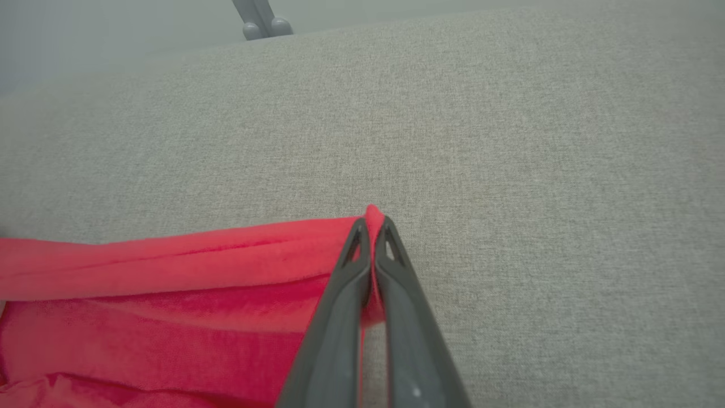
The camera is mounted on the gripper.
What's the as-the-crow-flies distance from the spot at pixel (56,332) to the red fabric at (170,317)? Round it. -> 9 centimetres
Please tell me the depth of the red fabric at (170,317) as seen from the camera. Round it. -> 17 centimetres
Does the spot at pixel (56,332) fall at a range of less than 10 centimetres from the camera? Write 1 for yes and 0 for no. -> 0
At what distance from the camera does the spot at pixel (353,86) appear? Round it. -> 24 centimetres
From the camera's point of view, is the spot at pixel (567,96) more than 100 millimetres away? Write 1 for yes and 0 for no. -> 1
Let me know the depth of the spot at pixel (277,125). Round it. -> 23 centimetres
